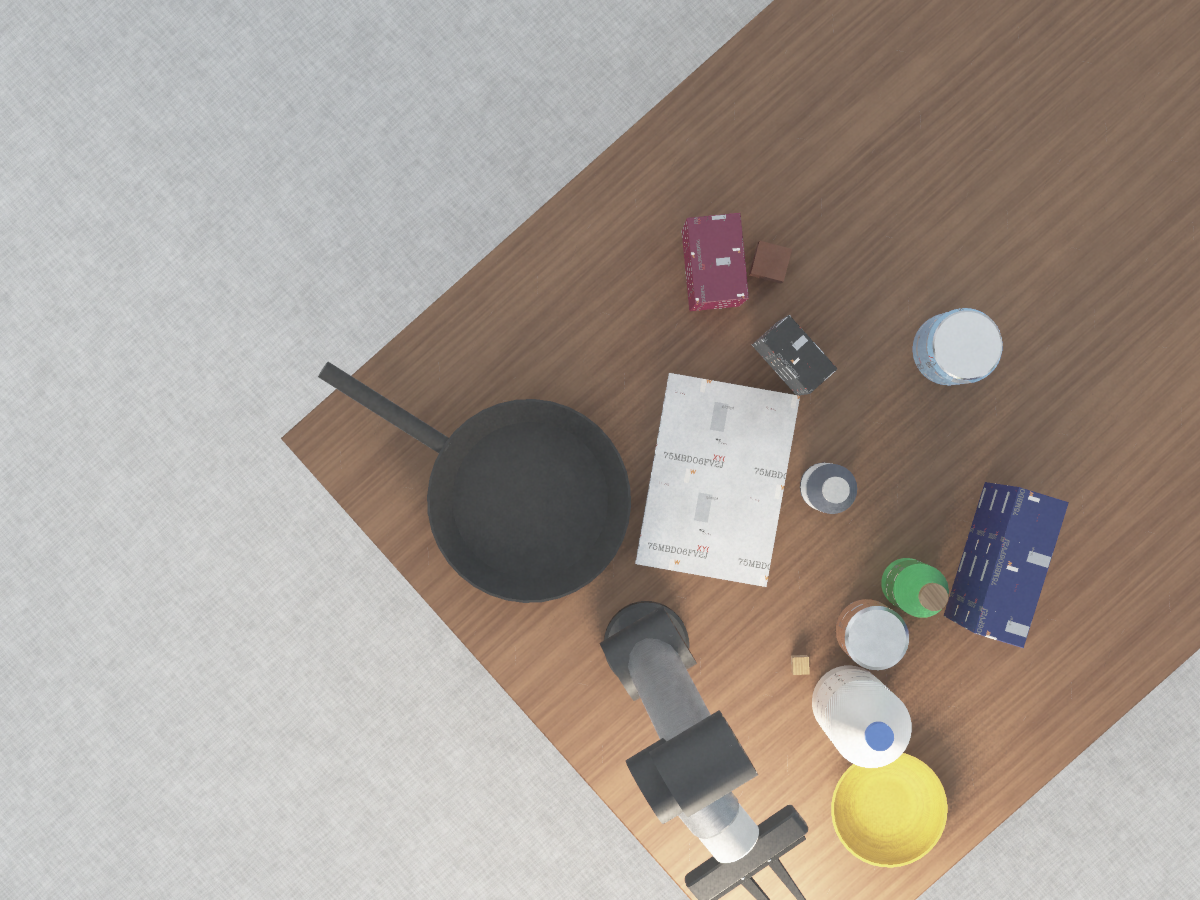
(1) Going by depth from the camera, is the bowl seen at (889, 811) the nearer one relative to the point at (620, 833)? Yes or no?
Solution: yes
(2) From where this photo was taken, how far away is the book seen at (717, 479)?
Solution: 9.0 feet
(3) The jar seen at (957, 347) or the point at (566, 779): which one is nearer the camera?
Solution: the jar seen at (957, 347)
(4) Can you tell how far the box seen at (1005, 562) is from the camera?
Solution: 8.3 feet
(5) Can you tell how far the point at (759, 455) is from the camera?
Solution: 9.0 feet
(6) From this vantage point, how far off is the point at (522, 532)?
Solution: 9.0 feet
